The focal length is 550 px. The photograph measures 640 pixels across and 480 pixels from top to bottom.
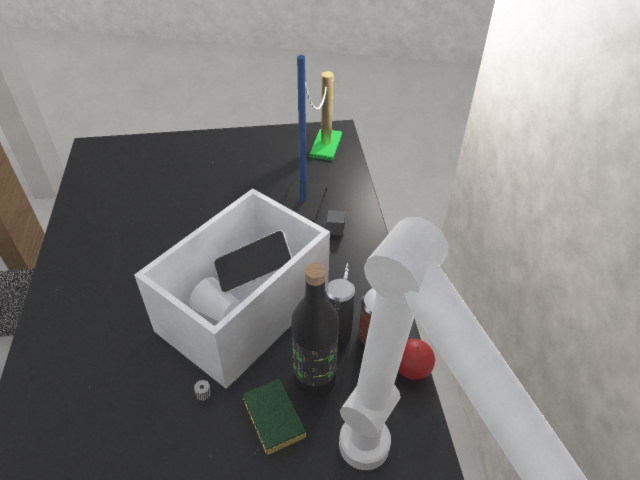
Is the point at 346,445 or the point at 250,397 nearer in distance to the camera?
the point at 346,445

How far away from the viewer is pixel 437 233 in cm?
57.8

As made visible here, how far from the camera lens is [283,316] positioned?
1.055m

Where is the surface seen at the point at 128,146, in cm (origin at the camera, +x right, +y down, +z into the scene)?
(-52.4, -25.6, 151.6)

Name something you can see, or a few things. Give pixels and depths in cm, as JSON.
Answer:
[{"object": "can", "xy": [343, 304], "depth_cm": 98.8}, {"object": "bottle", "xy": [315, 337], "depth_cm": 85.9}]

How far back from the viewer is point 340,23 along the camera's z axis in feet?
12.026

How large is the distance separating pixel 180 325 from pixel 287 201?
1.562 feet

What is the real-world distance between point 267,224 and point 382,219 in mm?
307

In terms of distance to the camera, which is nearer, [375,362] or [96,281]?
[375,362]

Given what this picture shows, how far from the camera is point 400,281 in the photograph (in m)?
0.559

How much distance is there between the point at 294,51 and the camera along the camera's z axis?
150.70 inches

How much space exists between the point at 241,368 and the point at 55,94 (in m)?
3.036

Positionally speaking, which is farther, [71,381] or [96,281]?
[96,281]

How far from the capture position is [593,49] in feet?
3.418

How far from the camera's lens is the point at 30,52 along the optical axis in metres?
3.784

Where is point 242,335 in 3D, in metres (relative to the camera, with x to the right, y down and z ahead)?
(-0.134, 0.165, 0.958)

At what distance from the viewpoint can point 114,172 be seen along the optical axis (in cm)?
143.6

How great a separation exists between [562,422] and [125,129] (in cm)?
271.9
